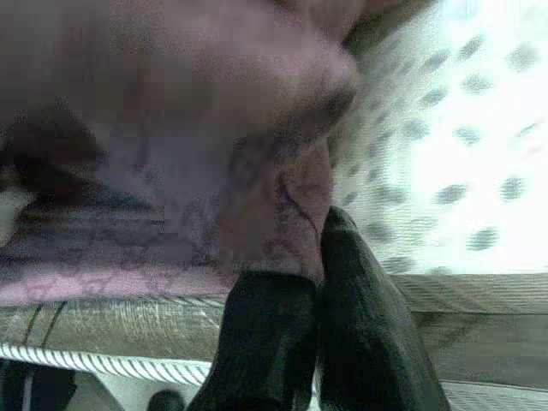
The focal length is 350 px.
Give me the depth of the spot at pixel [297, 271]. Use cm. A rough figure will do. 6 cm.
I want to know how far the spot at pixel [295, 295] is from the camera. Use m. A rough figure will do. 0.06 m.
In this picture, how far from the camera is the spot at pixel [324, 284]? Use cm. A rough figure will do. 6 cm.
